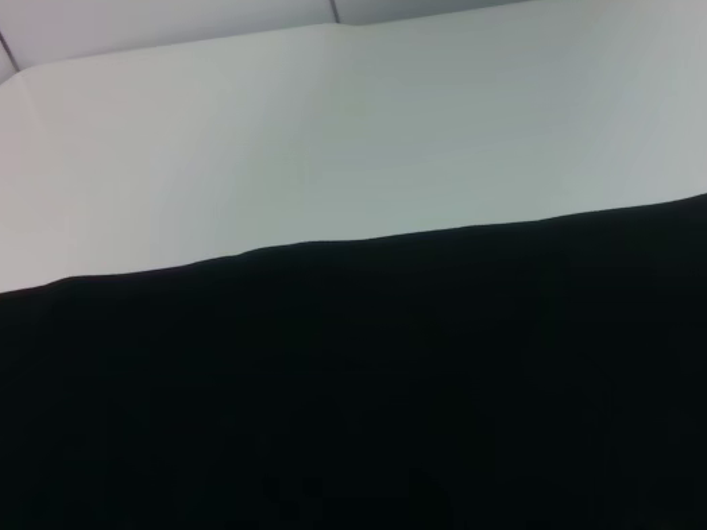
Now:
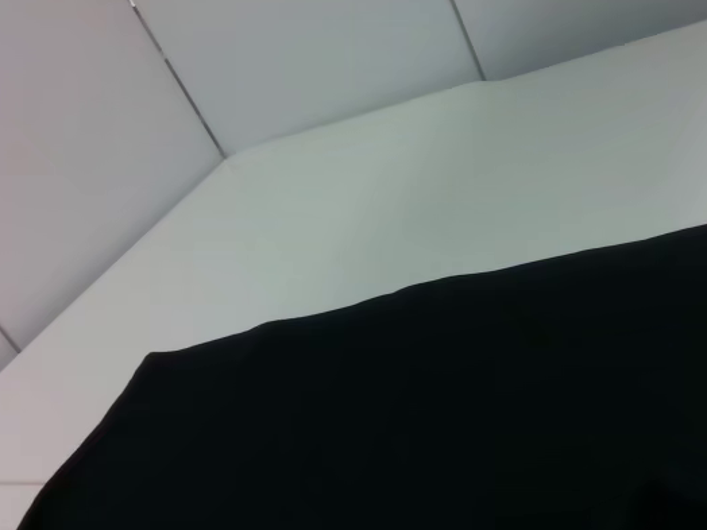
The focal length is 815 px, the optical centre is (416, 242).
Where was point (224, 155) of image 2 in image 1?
[17, 67]
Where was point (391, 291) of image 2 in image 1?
[236, 253]
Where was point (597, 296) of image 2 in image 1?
[487, 281]
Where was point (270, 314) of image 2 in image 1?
[71, 269]
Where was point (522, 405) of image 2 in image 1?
[405, 407]
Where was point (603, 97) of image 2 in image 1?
[477, 59]
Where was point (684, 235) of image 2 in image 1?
[582, 220]
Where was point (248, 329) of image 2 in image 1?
[45, 284]
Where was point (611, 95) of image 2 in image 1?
[486, 58]
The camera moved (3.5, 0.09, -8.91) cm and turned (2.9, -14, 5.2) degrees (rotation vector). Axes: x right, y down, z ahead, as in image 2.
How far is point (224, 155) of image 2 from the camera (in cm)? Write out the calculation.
In image 1: (17, 67)
Lens distortion: small
With the camera's turn undone = (17, 67) rotated by (-2.9, 14, -5.2) degrees = (233, 147)
Parallax in x = 233 - 224 = 9 px, too small to triangulate
Estimated depth ≈ 117.6 cm
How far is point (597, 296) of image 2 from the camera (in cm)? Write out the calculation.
In image 1: (487, 281)
Lens distortion: small
With the camera's turn undone = (487, 281) rotated by (-2.9, 14, -5.2) degrees = (702, 309)
Parallax in x = 702 - 597 = 105 px
Pixels from centre = 702 - 416 = 286 px
Depth = (focal length · move right - pixels from centre · move ahead) / parallax = (815 · 3.5 - 286 · (-8.91)) / 105 = (2852.5 - (-2548.26)) / 105 = 5400.76 / 105 = 51.4 cm
